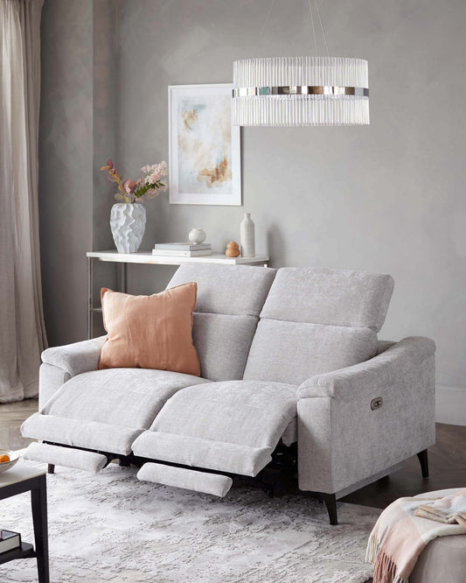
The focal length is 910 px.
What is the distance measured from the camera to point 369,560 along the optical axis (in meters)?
3.06

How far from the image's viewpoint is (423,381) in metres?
4.27

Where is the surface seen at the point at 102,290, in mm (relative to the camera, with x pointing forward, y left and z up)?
(4941, 710, 7)

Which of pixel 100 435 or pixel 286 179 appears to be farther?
pixel 286 179

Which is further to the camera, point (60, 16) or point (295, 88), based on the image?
point (60, 16)

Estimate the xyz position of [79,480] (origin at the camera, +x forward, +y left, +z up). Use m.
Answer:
(4.29, 0.72, -0.89)

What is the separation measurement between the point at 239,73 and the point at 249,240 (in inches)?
80.5

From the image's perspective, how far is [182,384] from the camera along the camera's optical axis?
4223 mm

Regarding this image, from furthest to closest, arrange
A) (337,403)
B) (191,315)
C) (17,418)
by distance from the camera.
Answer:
(17,418) → (191,315) → (337,403)

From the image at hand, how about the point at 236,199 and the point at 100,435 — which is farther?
the point at 236,199

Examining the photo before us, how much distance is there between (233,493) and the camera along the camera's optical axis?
13.5ft

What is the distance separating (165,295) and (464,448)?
1.83m

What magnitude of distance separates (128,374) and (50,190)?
8.46 feet

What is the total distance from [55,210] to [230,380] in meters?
2.58

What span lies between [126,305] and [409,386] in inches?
58.5

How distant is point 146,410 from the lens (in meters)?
4.04

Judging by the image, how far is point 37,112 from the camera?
6.29m

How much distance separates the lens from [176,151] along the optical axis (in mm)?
6270

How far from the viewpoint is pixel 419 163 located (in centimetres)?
541

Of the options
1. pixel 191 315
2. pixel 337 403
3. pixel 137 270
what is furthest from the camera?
pixel 137 270

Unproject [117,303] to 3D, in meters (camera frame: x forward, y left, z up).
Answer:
(4.69, 0.60, -0.06)

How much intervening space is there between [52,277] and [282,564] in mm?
3740

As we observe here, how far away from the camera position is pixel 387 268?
5578 millimetres
